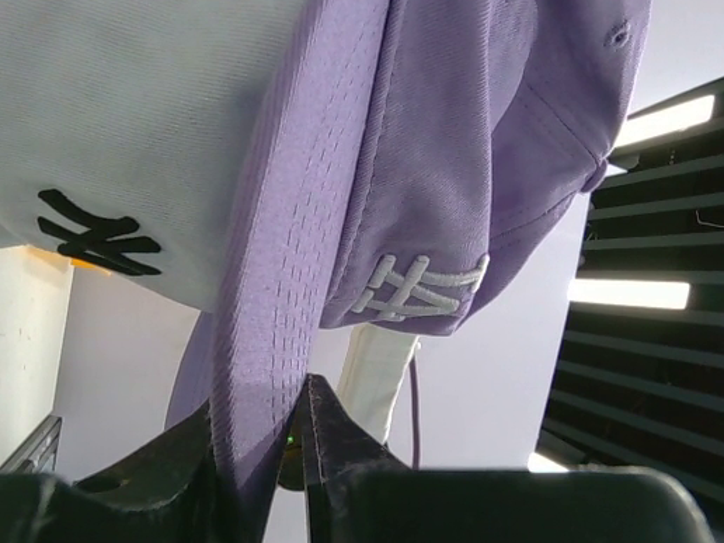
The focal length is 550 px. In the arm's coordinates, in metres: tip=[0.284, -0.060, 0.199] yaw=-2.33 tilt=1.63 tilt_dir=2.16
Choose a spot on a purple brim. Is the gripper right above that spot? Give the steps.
Purple brim: pixel (260, 329)
Spot straight below the gripper: left of the image
Gap right in the image: about 0.049 m
Gap up in the image: about 0.008 m
Image right, in the arm's axes = (cos(yaw), sin(yaw)) = (cos(-2.33), sin(-2.33)) = (-0.688, -0.725)
Image up, in the arm's axes = (-sin(yaw), cos(yaw)) = (0.725, -0.688)
Move = gap right * image right + gap up * image up = 0.049 * (-0.688, -0.725) + 0.008 * (0.725, -0.688) = (-0.028, -0.041) m
Goal = tip + move = (0.284, -0.060) + (-0.028, -0.041) = (0.256, -0.101) m
Length of the move = sqrt((-0.028)^2 + (-0.041)^2) = 0.050 m
Lined up (within 0.02 m)? 0.050 >= 0.02, so no
